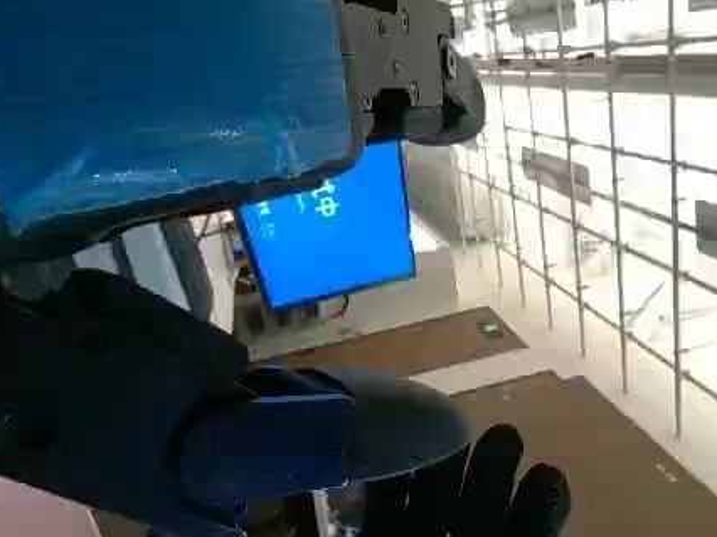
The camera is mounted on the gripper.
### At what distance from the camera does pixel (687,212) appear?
Close to 3286 millimeters.

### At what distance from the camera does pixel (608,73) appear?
Close to 3552 millimeters.

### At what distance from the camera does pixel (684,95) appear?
Close to 3052 millimeters.

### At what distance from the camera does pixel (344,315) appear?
Close to 4467 millimeters.

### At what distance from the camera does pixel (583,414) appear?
Close to 3310 millimeters.

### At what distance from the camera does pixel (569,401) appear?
Close to 3448 millimeters.

